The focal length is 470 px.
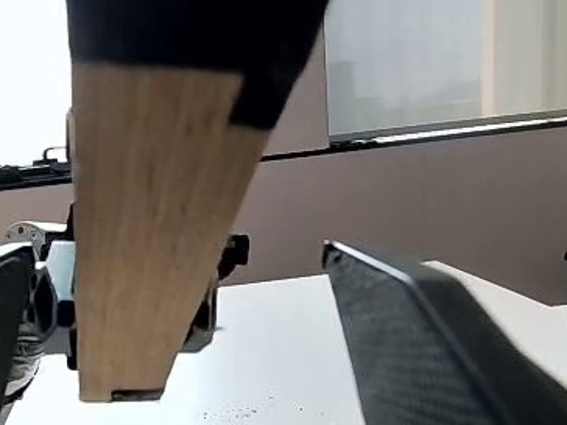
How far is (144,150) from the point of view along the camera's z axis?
7.2cm

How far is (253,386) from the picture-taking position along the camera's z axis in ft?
1.838

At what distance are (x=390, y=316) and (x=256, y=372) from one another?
54.5 cm

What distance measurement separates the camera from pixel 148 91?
6.7 cm

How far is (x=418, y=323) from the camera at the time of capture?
7.0 cm

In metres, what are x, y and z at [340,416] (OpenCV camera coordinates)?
(0.057, 0.211, 0.502)

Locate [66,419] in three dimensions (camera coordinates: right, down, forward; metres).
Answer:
(-0.245, 0.237, 0.499)

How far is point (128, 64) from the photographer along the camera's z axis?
0.213ft

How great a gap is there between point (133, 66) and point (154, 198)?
24 mm

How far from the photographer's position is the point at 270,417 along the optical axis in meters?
0.502

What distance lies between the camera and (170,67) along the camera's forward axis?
0.218ft

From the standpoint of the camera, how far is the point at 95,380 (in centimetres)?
12.8

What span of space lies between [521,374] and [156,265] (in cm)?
6.3

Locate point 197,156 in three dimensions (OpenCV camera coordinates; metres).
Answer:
(-0.014, -0.009, 0.075)

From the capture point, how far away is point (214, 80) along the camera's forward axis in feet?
0.225
